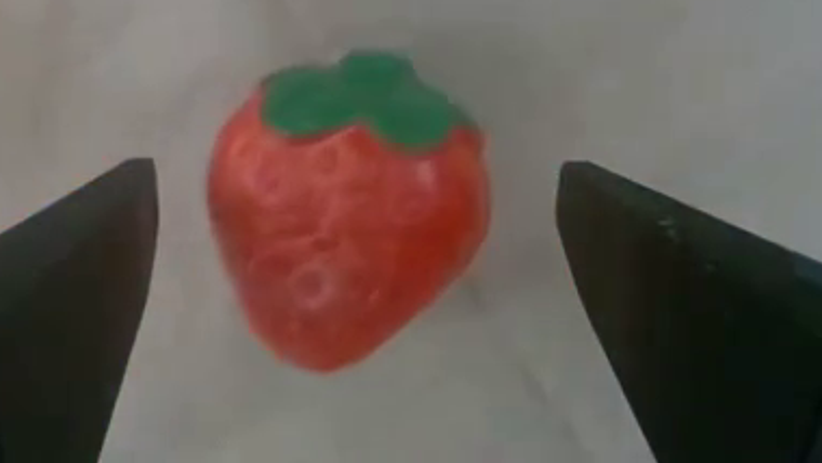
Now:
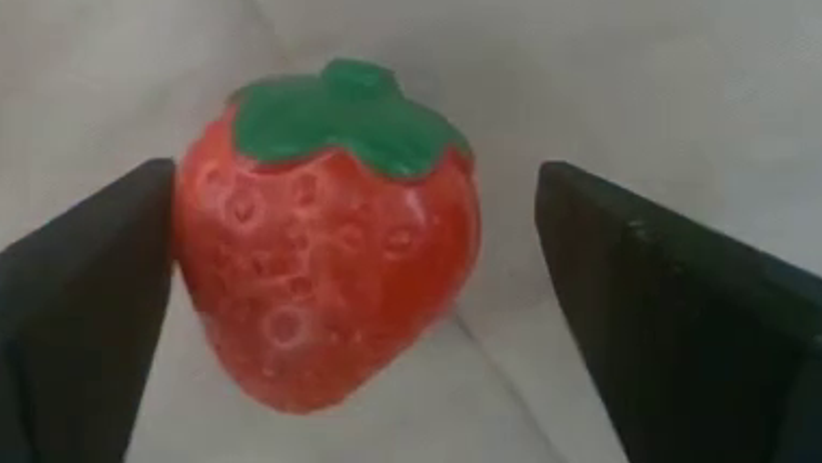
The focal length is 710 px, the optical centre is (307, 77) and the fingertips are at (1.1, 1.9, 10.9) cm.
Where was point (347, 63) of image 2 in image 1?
[365, 53]
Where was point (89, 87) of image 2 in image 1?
[129, 76]
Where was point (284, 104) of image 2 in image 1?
[307, 89]
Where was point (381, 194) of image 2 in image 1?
[395, 166]
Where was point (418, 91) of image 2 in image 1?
[432, 78]
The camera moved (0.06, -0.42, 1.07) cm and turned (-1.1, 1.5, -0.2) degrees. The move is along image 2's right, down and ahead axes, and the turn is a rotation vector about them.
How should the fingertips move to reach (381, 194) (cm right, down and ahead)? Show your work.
Match in image 1: (395, 166)
Lens distortion: small
Without the rotation = (395, 166) rotated by (1.1, -1.5, 0.2) degrees = (376, 152)
Shift in y = 152 − 194 = -42 px
Pixels from centre = 152 − 77 = 75 px
Depth = (focal length × move down − pixels from centre × move ahead) / shift = (710 × (-0.42) − 75 × 1.07) / (-42) = (-298.2 − 80.25) / (-42) = -378.45 / (-42) = 9.0 cm
Right of the camera = (x − centre x) × depth / focal length = (381 − 307) × 9.0 / 710 = 0.9 cm
Down from the camera = (y − centre y) × depth / focal length = (194 − 77) × 9.0 / 710 = 1.5 cm
Offset = (right, down, depth) − fingertips = (0.9, 1.5, 9.0) − (1.1, 1.9, 10.9) = (-0.2, -0.4, -1.9) cm
Between the fingers? maybe
